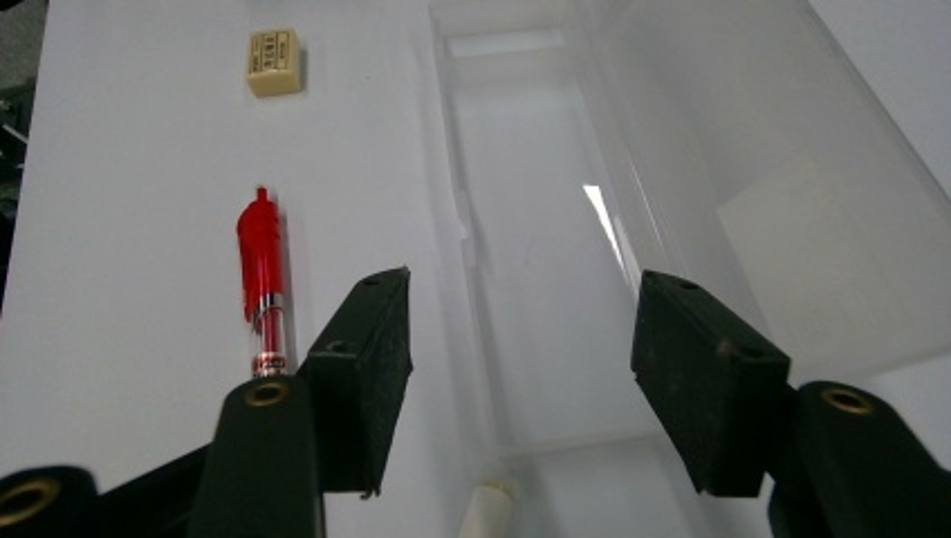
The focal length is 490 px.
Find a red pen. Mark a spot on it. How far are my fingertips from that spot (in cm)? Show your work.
Where the fingertips would meet: at (513, 297), depth ~ 11.2 cm
Red pen: at (259, 223), depth ~ 19.2 cm
Ahead = object depth - fingertip depth = 19.2 - 11.2 = 8.0 cm
Right of the fingertips ~ -9.4 cm
Down from the fingertips ~ -2.5 cm
Distance = sqrt(ahead**2 + right**2 + down**2) = sqrt(8.0**2 + (-9.4)**2 + (-2.5)**2) = 12.6 cm
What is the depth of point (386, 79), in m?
0.243
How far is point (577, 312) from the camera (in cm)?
18.3
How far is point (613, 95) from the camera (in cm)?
23.5
